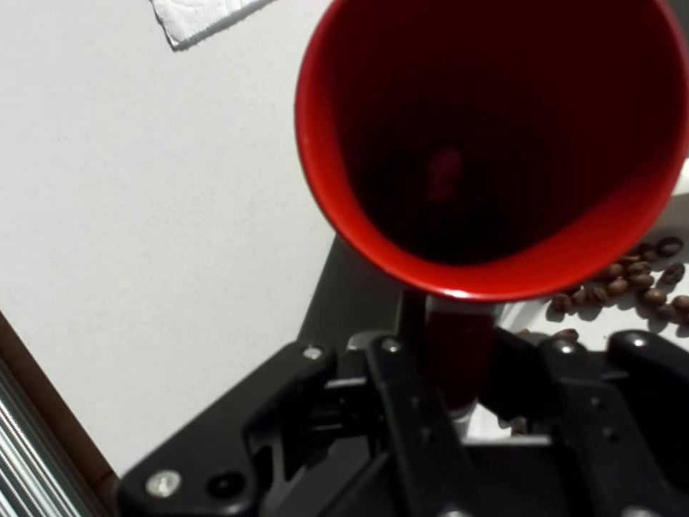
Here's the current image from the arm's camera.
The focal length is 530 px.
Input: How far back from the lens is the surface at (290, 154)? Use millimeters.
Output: 239 millimeters
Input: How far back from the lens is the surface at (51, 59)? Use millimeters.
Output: 239 millimeters
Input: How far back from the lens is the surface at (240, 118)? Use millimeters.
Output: 238 millimeters
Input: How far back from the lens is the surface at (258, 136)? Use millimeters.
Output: 238 millimeters
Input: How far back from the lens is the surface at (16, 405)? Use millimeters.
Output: 303 millimeters
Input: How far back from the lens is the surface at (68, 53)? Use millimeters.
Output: 239 millimeters
